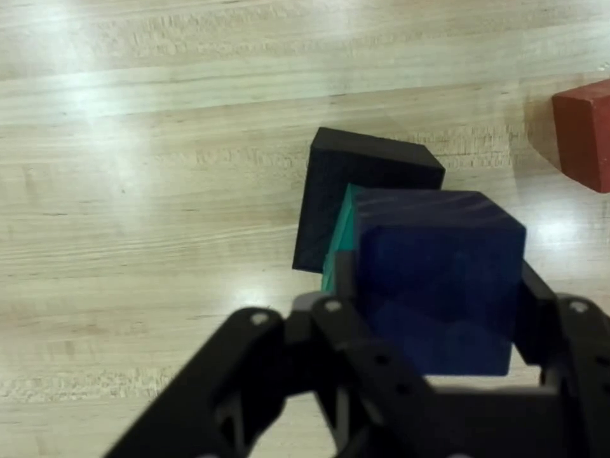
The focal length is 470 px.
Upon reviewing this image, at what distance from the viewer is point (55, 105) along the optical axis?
30.4 cm

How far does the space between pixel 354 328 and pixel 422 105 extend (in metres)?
0.201

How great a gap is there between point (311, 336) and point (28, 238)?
0.293 meters

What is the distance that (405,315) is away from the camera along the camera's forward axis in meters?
0.141

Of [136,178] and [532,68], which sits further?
[136,178]

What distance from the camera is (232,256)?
0.325 meters

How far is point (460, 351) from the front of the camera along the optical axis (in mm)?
142

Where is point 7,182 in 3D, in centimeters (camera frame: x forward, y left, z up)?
(32.7, 19.6, 3.1)

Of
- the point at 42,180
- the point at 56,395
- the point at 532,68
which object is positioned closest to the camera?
the point at 532,68

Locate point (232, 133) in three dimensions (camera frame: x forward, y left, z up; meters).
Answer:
(0.297, 0.045, 0.060)

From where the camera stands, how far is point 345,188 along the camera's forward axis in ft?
0.748

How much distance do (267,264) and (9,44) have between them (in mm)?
204

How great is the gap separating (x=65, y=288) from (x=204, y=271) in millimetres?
103

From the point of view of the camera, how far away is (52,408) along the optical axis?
1.270 ft

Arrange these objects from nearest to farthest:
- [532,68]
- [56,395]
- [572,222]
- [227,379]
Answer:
1. [227,379]
2. [532,68]
3. [572,222]
4. [56,395]

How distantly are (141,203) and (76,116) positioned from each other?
0.213 ft

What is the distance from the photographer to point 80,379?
1.229ft

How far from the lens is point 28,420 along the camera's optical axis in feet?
1.293

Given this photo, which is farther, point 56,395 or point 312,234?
point 56,395

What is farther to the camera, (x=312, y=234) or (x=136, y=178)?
(x=136, y=178)

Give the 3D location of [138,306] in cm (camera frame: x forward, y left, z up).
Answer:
(34.7, 11.9, -5.6)

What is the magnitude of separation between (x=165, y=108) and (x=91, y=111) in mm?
47

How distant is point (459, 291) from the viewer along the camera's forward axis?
0.448ft
